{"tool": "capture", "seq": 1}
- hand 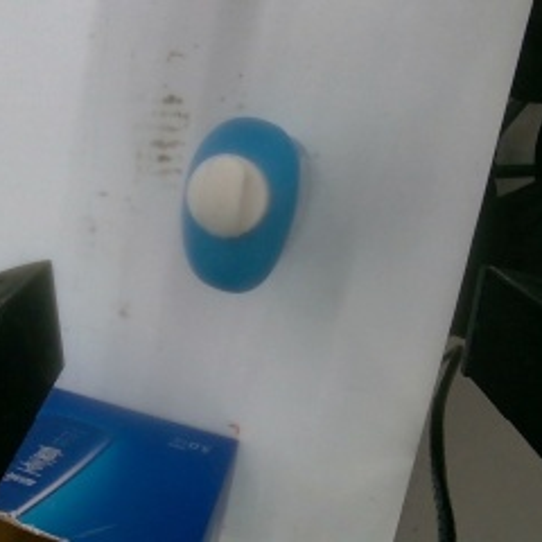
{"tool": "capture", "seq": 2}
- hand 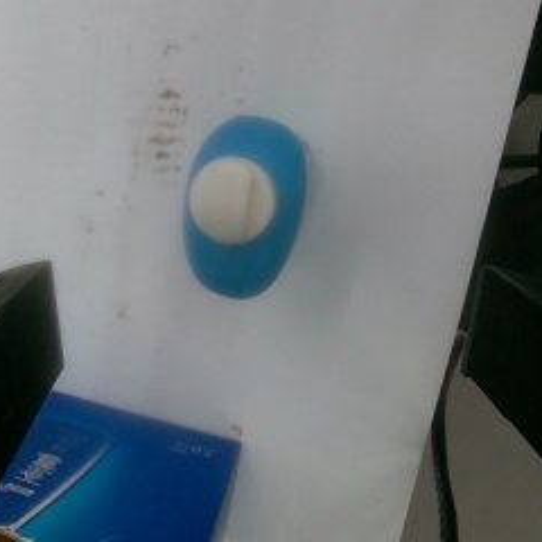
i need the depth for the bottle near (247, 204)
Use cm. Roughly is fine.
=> 18 cm
